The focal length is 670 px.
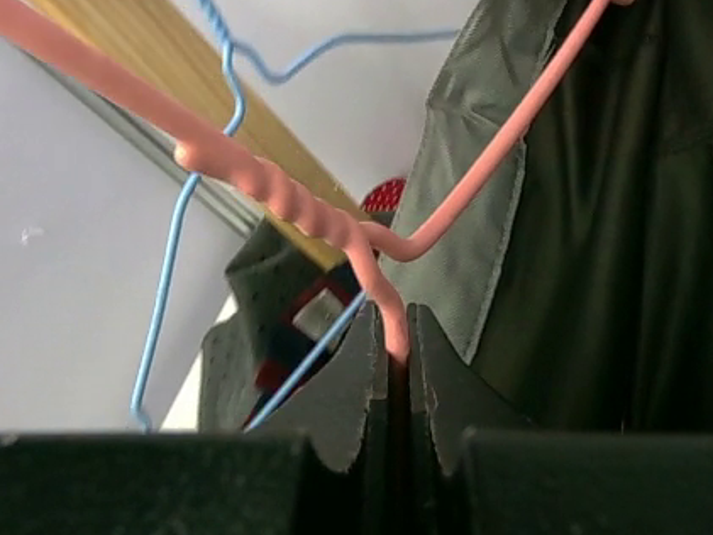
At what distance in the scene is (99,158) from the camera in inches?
34.39

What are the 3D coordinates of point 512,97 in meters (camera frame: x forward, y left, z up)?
(0.223, -0.054, 0.059)

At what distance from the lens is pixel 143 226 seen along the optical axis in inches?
36.65

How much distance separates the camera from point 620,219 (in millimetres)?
219

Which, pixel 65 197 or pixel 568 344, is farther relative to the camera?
pixel 65 197

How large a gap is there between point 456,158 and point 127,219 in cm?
76.9

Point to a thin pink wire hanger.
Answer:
(514, 131)

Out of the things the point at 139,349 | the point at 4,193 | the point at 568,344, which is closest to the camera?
the point at 568,344

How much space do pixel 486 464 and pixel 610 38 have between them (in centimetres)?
23.9

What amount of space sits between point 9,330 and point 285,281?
1.690ft

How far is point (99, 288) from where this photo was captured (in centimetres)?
89.2

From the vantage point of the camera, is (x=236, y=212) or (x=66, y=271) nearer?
(x=66, y=271)

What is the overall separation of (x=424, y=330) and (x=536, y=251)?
4.52 inches

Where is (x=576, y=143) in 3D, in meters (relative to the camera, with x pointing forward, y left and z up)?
(0.229, -0.078, 0.044)

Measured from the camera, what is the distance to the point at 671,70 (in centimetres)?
22.9

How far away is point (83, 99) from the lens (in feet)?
2.773

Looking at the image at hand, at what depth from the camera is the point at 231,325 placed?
28.63 inches

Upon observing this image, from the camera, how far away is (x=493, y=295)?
0.733ft
